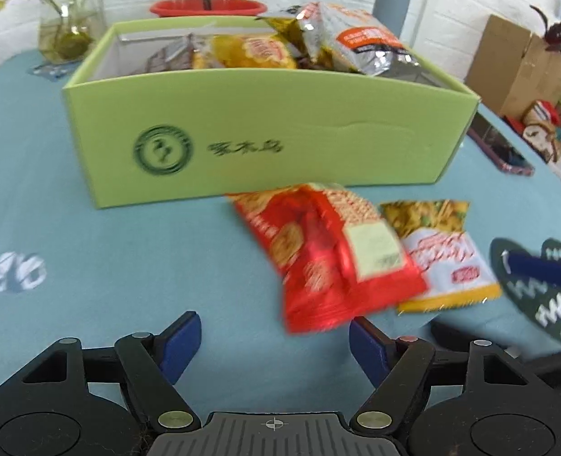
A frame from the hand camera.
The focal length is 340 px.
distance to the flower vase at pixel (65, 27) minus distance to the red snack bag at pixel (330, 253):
19.5 centimetres
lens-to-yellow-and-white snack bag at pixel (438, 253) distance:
19.1 centimetres
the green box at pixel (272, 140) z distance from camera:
20.4 centimetres
